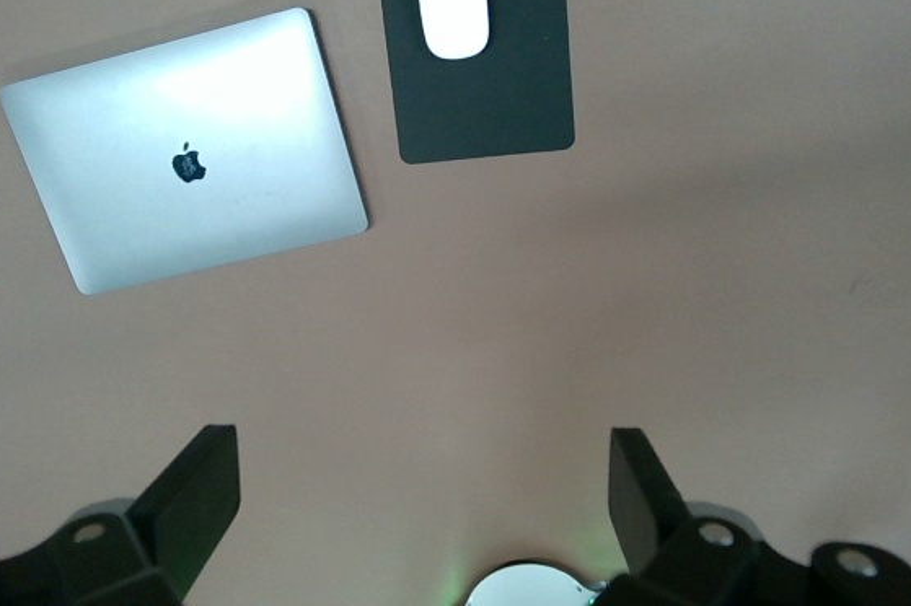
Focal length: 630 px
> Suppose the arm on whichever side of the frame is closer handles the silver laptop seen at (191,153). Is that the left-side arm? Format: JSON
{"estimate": "yes"}
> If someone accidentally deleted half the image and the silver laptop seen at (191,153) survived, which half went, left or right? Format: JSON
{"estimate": "right"}
